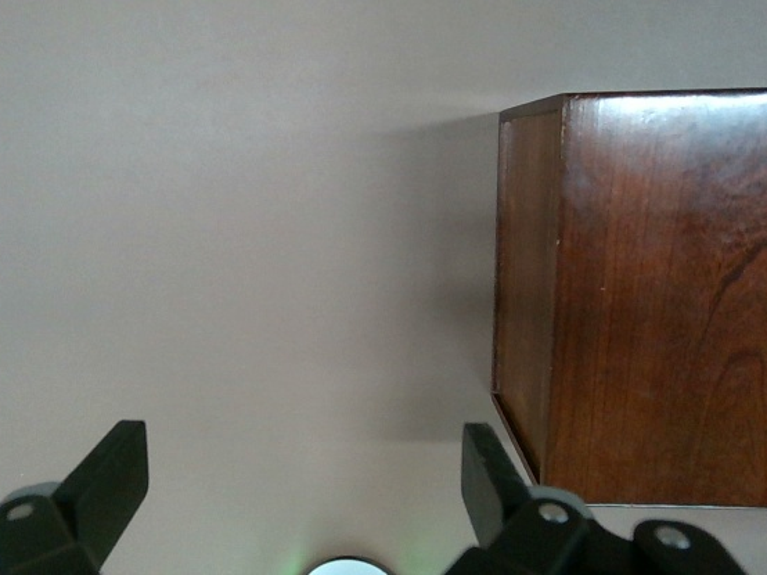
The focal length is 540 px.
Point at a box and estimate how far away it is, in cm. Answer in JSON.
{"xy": [645, 299], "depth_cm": 42.2}
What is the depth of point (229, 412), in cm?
69.1
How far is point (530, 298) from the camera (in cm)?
48.8
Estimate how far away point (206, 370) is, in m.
0.682
